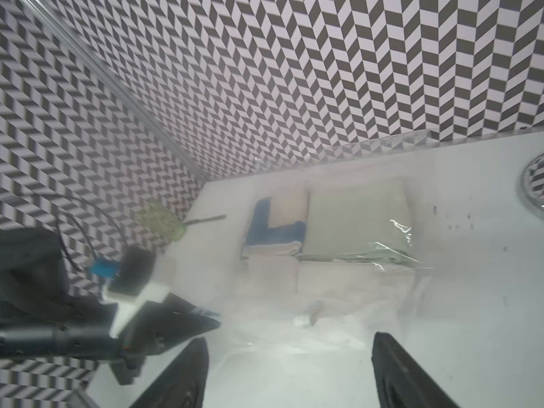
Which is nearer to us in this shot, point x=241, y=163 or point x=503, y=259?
The closer one is point x=503, y=259.
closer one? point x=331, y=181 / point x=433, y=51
Point x=433, y=51 is closer to the camera.
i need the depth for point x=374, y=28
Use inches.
Roughly 16.4 inches.
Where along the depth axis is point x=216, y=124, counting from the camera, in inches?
It's about 28.1 inches away.
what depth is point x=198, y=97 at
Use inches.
25.6 inches from the camera.
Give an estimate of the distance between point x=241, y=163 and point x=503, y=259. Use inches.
About 26.7 inches, straight-line.
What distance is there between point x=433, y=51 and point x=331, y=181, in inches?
I get 11.3 inches.
